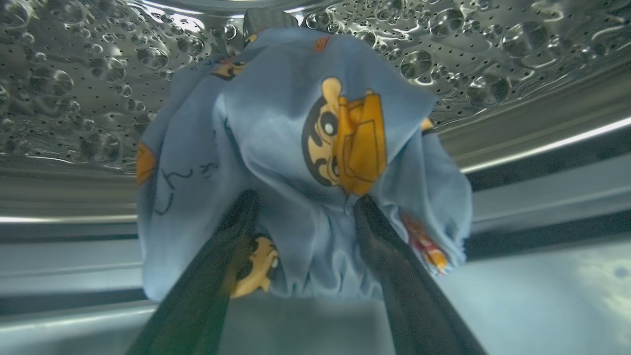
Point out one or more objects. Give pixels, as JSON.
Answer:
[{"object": "clothes", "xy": [275, 148]}, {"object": "perforated steel drum", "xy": [74, 74]}]

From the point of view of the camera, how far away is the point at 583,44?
0.206 meters
